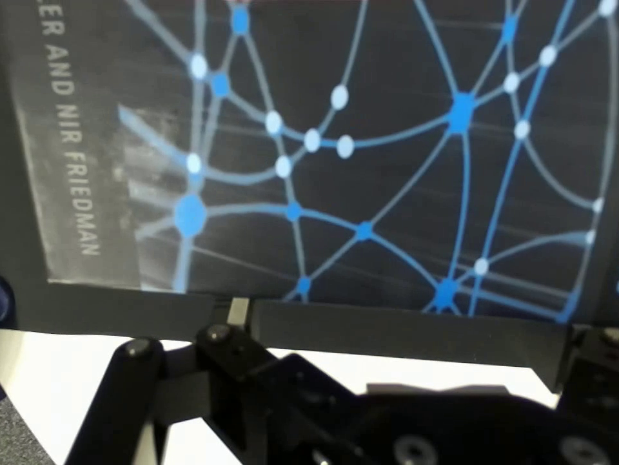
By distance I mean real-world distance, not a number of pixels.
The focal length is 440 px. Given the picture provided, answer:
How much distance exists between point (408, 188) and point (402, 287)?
26 mm

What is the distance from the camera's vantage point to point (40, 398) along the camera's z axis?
253 mm

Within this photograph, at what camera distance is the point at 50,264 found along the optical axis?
0.216 metres

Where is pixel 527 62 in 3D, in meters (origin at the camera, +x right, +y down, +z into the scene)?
(0.044, -0.034, 0.090)

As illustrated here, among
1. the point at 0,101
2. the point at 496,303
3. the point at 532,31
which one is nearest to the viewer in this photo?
the point at 532,31

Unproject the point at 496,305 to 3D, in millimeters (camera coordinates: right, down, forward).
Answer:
(45, 18, 110)

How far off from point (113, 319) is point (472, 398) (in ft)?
0.628

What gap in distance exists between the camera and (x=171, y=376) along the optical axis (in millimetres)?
104

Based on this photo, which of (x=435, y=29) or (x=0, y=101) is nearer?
(x=435, y=29)

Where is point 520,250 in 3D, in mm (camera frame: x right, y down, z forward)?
(49, 4, 104)

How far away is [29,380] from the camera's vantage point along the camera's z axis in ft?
0.817

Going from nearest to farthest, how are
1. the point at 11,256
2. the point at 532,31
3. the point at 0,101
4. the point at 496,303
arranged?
the point at 532,31 → the point at 496,303 → the point at 0,101 → the point at 11,256

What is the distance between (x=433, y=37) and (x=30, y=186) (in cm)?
19.2

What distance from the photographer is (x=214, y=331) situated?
11.3 cm

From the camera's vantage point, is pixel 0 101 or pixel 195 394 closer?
pixel 195 394

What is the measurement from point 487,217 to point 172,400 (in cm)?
8.5

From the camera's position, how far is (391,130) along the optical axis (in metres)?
0.100

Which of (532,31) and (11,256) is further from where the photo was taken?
(11,256)

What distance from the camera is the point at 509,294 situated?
108 millimetres

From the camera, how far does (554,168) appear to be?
97 mm

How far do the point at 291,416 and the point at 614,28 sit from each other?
0.314 ft

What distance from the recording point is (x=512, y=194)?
10.0cm
